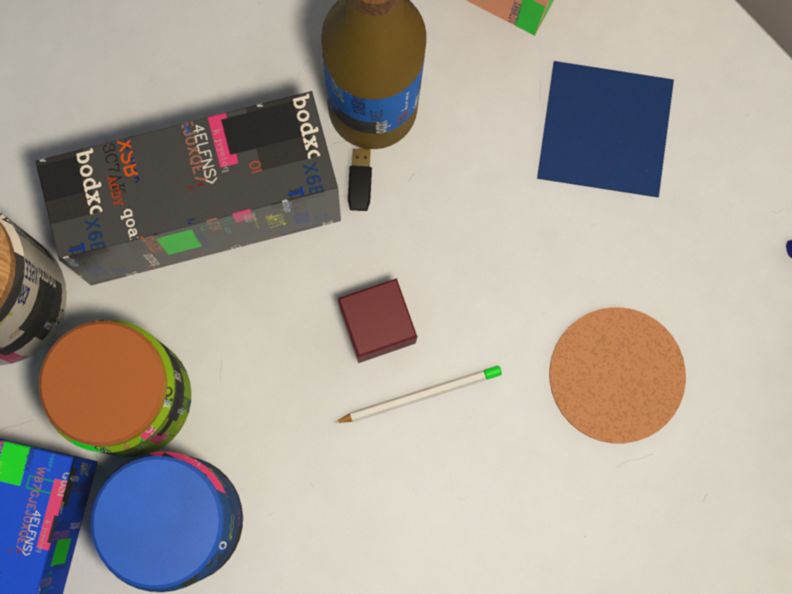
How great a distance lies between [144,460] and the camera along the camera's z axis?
0.784 meters

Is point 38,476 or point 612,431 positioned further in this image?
point 612,431

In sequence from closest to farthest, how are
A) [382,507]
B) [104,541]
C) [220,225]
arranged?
1. [104,541]
2. [220,225]
3. [382,507]

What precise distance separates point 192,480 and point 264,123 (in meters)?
0.213

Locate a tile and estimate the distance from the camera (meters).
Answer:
(605,129), 0.925 meters

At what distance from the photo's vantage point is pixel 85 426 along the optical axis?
78.5 centimetres

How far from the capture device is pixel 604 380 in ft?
2.947

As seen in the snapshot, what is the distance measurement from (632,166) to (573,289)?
0.092 m

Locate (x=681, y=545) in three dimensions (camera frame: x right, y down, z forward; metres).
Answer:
(0.183, 0.159, 0.888)

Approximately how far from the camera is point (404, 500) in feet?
2.914

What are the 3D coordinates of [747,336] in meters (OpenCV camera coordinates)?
(0.230, 0.026, 0.909)

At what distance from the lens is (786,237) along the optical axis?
91.9 centimetres

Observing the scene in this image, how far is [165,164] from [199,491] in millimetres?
192

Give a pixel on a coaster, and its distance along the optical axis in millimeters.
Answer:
(617, 375), 899 millimeters

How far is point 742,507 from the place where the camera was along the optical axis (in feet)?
2.927

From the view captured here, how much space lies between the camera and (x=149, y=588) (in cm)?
77.5

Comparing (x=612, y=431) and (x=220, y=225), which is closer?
(x=220, y=225)

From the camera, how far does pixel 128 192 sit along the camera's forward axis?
814mm

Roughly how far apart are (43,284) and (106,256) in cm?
4.1
